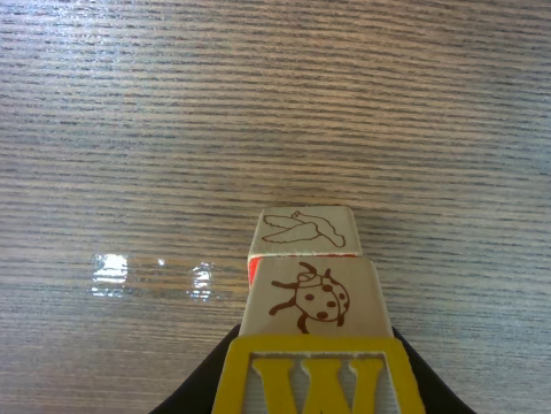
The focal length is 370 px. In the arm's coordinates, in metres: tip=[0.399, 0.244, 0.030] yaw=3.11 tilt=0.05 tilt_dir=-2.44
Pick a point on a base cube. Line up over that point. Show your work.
Base cube: pixel (301, 230)
Where the gripper would land: (312, 261)
Gap right in the picture ≈ -0.004 m
Gap up in the picture ≈ 0.022 m
Picture right, in the arm's axes = (cos(yaw), sin(yaw)) = (cos(3.11), sin(3.11)) = (-1.000, 0.032)
Picture up, in the arm's axes = (-sin(yaw), cos(yaw)) = (-0.032, -1.000)
Move = gap right * picture right + gap up * picture up = -0.004 * (-1.000, 0.032) + 0.022 * (-0.032, -1.000) = (0.003, -0.022) m
Target = tip + move = (0.399, 0.244) + (0.003, -0.022) = (0.402, 0.222) m
Length of the move = sqrt(0.003^2 + (-0.022)^2) = 0.022 m
Lined up to begin with (within 0.02 m)? 0.022 >= 0.02, so no
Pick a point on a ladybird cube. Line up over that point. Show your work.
Ladybird cube: pixel (318, 301)
Where the gripper would land: (312, 261)
Gap right in the picture ≈ 0.000 m
Gap up in the picture ≈ 0.021 m (measured in the arm's xy plane; from this camera angle, the point appears below the landing spot)
Picture right, in the arm's axes = (cos(yaw), sin(yaw)) = (cos(3.11), sin(3.11)) = (-1.000, 0.032)
Picture up, in the arm's axes = (-sin(yaw), cos(yaw)) = (-0.032, -1.000)
Move = gap right * picture right + gap up * picture up = 0.000 * (-1.000, 0.032) + 0.021 * (-0.032, -1.000) = (-0.001, -0.021) m
Target = tip + move = (0.399, 0.244) + (-0.001, -0.021) = (0.398, 0.223) m
Length of the move = sqrt((-0.001)^2 + (-0.021)^2) = 0.021 m
Lined up to begin with (within 0.02 m)? 0.021 >= 0.02, so no
